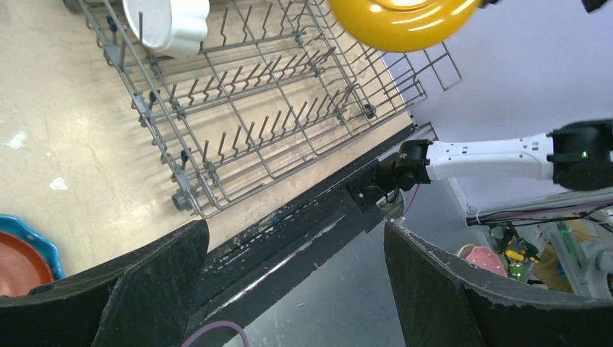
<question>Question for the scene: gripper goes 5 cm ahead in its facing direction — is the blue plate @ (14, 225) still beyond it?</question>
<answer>Yes.</answer>
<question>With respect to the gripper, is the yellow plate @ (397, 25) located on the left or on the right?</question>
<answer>right</answer>
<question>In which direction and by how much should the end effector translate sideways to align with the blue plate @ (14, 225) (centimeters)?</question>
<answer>left by 32.8</answer>
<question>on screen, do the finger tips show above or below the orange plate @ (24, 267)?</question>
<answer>Above.</answer>
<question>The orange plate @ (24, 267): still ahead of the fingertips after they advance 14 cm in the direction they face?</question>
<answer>No.</answer>
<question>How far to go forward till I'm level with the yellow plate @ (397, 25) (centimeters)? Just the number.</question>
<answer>20.3</answer>
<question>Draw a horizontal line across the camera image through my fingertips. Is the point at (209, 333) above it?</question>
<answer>No.</answer>
